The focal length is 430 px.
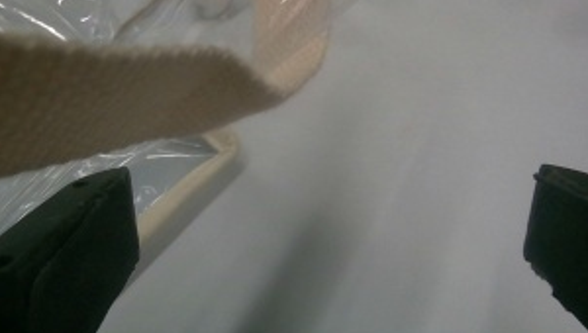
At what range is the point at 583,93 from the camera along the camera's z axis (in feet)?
0.805

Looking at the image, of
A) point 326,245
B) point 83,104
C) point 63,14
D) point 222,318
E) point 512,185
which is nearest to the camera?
point 83,104

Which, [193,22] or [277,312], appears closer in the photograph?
[277,312]

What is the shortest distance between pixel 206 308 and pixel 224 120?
8.4cm

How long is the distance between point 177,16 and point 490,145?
18.1 cm

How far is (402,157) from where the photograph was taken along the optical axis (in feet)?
0.635

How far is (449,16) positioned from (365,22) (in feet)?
0.200

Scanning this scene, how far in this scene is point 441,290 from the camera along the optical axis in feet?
0.513

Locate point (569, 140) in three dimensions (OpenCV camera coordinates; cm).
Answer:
(14.1, -1.4, 21.8)

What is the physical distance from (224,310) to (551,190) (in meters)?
0.102

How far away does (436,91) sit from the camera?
227mm

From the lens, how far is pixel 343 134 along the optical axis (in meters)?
0.198

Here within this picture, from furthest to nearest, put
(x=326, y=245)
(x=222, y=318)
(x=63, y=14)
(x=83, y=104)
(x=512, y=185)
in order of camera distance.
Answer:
(x=63, y=14), (x=512, y=185), (x=326, y=245), (x=222, y=318), (x=83, y=104)

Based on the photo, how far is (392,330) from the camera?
14.5cm

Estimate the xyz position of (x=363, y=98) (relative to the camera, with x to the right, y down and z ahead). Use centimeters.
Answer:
(3.5, -3.4, 21.4)

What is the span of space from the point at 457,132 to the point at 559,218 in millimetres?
135

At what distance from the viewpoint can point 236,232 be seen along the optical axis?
0.159m

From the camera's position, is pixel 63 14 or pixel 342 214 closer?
pixel 342 214

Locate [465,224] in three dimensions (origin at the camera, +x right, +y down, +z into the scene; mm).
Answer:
(70, 24, 176)

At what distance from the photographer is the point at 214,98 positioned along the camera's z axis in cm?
7.1

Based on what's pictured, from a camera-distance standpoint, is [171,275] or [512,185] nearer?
[171,275]

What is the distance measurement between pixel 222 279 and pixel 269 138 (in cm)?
6.8

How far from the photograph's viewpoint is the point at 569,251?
79 millimetres
